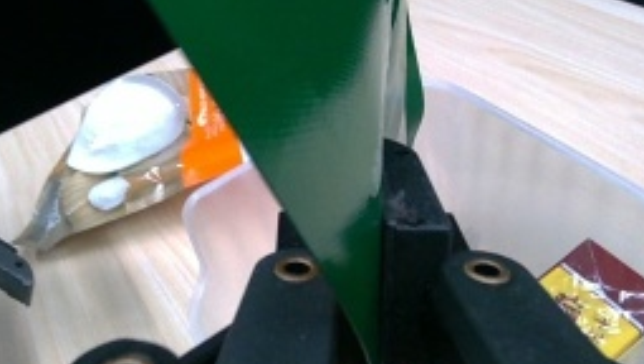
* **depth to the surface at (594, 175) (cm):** 19.3
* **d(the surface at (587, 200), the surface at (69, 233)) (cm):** 27.7
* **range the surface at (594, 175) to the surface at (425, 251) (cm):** 14.4
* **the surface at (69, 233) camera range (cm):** 32.5
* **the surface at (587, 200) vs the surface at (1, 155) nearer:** surface at (587, 200)
